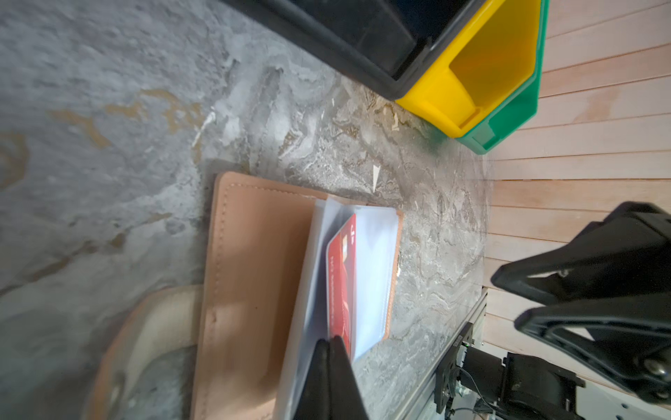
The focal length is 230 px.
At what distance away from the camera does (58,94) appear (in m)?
0.061

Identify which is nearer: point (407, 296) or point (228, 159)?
point (228, 159)

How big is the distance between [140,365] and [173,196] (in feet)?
0.177

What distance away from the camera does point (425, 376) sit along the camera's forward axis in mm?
314

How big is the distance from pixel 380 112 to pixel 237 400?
18.1cm

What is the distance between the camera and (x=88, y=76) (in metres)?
0.065

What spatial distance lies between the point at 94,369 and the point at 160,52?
95mm

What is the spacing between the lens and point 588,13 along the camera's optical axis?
498 mm

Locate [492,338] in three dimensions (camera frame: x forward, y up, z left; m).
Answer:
(0.658, -0.324, -0.459)

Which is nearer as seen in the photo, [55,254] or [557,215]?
[55,254]

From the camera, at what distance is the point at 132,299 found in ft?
0.249

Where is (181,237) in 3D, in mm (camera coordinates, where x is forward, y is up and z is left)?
(85, -8, 53)

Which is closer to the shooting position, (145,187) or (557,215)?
(145,187)

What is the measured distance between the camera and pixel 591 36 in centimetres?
49.8

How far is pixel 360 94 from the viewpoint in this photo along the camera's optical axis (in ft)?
0.507

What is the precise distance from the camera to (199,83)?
0.085 metres

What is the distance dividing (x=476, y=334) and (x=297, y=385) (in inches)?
25.14

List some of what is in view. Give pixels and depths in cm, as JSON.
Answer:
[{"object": "holder", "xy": [250, 272], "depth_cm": 10.2}]
